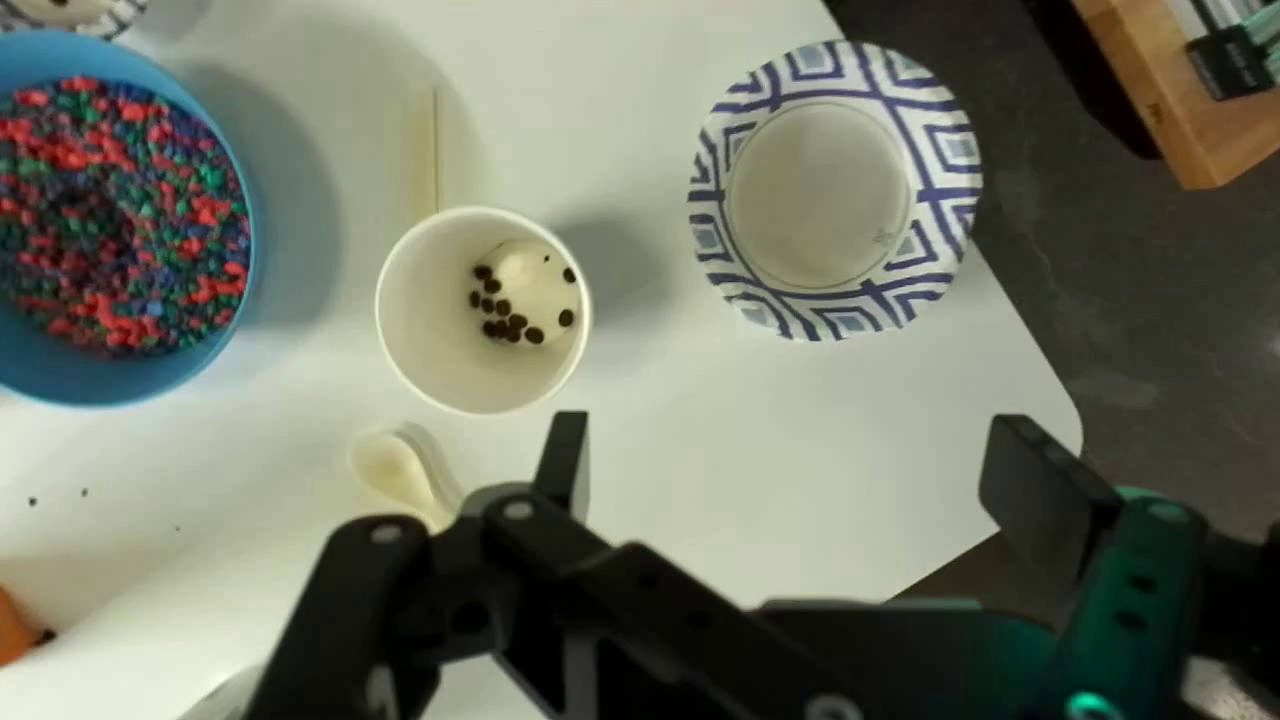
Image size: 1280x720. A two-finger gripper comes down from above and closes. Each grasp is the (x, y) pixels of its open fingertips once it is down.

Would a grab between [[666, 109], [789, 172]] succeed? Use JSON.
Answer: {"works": true}

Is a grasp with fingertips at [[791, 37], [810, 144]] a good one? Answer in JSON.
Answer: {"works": true}

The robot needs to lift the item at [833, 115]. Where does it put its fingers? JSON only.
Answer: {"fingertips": [[803, 171], [840, 10]]}

